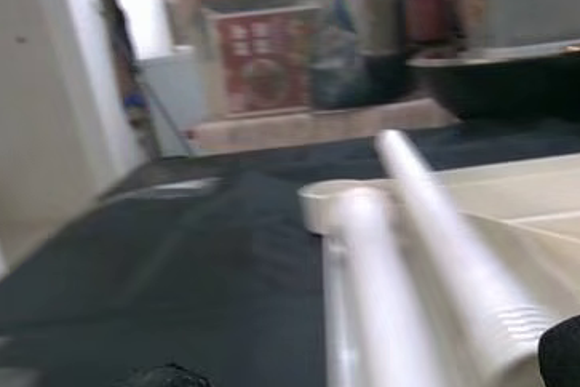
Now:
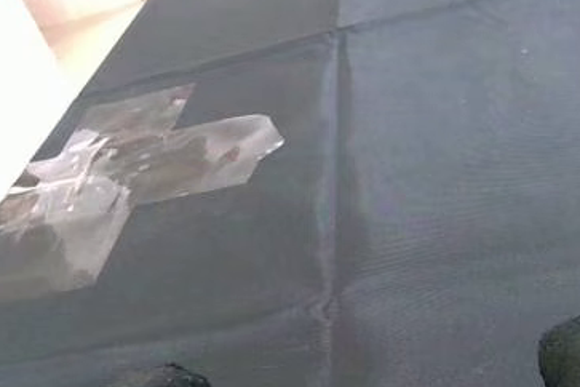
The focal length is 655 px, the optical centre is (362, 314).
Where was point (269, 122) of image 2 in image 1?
[35, 374]
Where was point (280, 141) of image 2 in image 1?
out of view
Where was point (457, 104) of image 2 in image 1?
hidden
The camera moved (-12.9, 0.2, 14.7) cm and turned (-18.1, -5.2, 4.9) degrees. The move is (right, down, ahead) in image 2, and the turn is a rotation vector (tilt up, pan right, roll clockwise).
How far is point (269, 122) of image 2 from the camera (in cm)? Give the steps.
In image 1: (35, 374)
Lens distortion: small
With the camera's turn undone = (35, 374) rotated by (18.1, 5.2, -4.9) degrees = (100, 191)
Shift in x = 100 - 269 = -169 px
Pixels from centre = 100 - 362 = -262 px
Depth = (focal length * move right - pixels from centre * move ahead) / shift = (655 * (-12.9) - (-262) * 14.7) / (-169) = (-8449.5 - (-3851.4)) / (-169) = -4598.1 / (-169) = 27.2 cm
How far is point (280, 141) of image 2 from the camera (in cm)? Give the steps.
In image 1: out of view, so can't triangulate
Depth by eye ~ 26.0 cm
